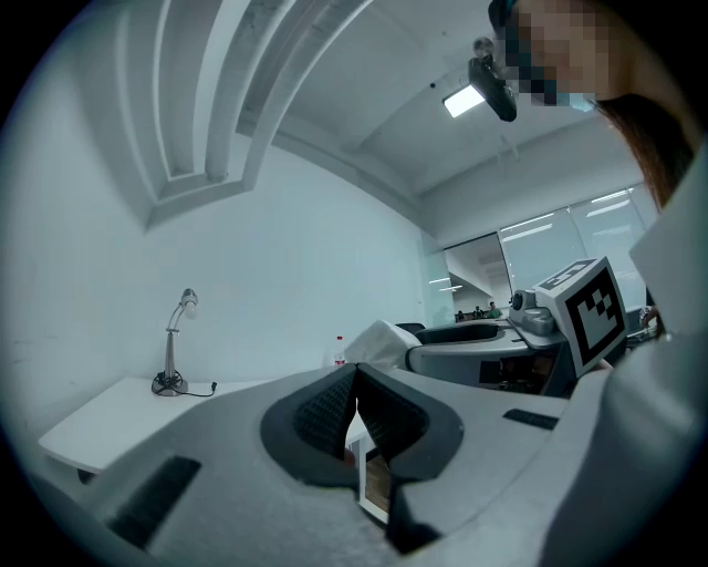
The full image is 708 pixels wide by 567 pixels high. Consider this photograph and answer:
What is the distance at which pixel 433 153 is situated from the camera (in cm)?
207.5

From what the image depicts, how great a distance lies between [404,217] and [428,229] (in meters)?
0.947

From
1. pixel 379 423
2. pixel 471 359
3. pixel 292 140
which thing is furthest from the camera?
pixel 292 140

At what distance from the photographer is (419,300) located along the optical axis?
1.824 meters

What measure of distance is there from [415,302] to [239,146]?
2108mm

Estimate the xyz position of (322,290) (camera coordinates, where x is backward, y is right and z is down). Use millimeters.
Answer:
(-1082, -214, 51)

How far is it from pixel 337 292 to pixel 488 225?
246.5 cm

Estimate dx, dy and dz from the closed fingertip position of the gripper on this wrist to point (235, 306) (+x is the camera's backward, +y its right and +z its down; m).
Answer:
(-0.632, -0.620, 0.065)

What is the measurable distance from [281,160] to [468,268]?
398.8cm

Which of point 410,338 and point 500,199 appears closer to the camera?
point 410,338

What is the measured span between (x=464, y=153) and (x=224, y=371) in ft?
12.218

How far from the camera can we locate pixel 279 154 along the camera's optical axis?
3.457ft

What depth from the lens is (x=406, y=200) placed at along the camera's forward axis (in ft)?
8.060

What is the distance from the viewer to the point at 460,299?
360.4 centimetres

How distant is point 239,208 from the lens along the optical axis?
0.828 meters

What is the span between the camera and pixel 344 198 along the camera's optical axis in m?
1.394

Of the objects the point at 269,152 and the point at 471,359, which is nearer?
the point at 471,359

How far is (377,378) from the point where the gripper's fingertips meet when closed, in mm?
25

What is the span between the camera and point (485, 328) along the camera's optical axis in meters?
0.151

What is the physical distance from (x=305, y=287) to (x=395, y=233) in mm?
1222

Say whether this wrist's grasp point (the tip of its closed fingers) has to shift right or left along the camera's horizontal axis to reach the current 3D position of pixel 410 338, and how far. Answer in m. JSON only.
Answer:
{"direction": "right", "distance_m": 0.046}

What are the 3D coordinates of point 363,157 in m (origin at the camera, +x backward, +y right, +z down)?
(-1.978, 0.113, -1.717)

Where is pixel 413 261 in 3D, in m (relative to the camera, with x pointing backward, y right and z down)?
(-1.900, 0.683, -0.248)

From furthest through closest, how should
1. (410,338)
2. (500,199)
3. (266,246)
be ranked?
(500,199) > (266,246) > (410,338)

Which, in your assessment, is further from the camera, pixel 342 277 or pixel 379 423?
pixel 342 277

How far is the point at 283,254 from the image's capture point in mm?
962

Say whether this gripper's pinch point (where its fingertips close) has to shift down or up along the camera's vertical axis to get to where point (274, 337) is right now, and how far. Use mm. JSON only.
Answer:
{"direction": "down", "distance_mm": 243}
